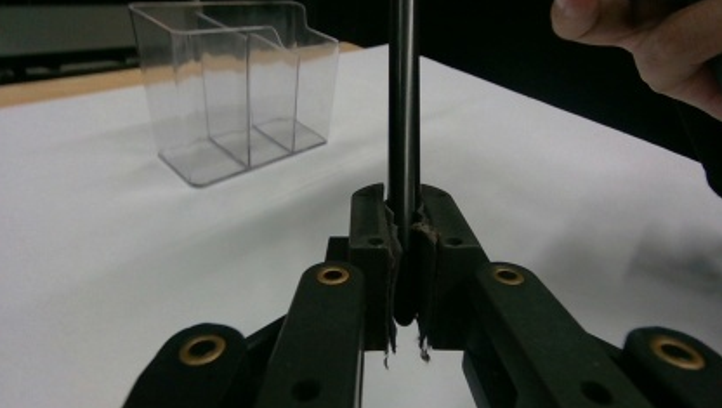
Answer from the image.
1. Straight-line distance, the point at (212, 283) to the point at (268, 99)?
1) 268 mm 2) 131 mm
2
2. What's the distance from my viewpoint to the point at (538, 348)?
1) 25 mm 2) 54 mm
2
3. How far does the point at (212, 283) lie from the point of view of this shot?
1) 197 mm 2) 68 mm 3) 40 mm 4) 115 mm
1
